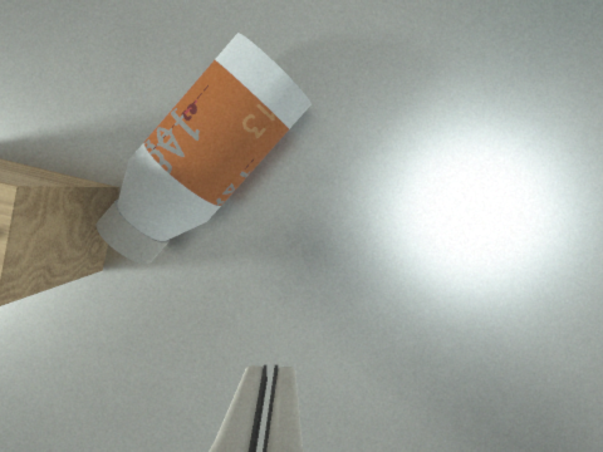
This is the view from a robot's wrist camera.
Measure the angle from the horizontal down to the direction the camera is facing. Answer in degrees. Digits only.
84
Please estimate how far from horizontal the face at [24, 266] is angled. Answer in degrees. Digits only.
90
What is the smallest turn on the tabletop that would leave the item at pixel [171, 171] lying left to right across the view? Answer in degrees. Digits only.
48
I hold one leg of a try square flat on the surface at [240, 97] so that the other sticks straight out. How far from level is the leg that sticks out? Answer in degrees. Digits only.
83
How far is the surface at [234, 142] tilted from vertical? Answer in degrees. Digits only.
57
